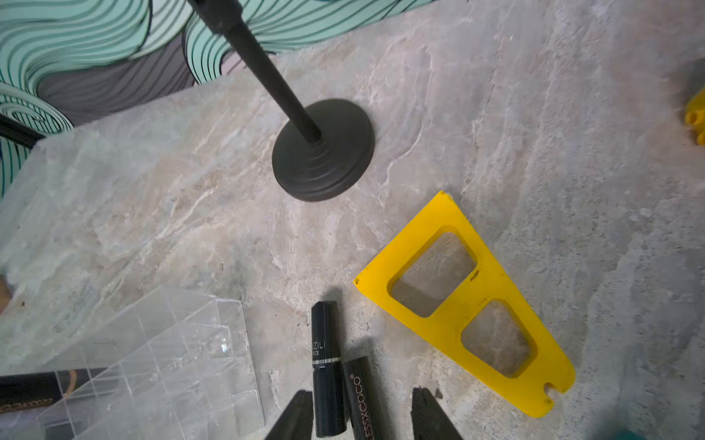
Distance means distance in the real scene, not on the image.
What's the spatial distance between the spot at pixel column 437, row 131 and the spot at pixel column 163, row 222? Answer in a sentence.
My estimate is 11.4 in.
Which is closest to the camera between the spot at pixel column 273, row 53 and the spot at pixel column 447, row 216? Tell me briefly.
Going with the spot at pixel column 447, row 216.
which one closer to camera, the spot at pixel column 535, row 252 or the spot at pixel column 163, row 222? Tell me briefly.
Should be the spot at pixel column 535, row 252.
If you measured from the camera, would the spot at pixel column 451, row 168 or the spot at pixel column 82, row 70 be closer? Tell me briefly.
The spot at pixel column 451, row 168, I think.
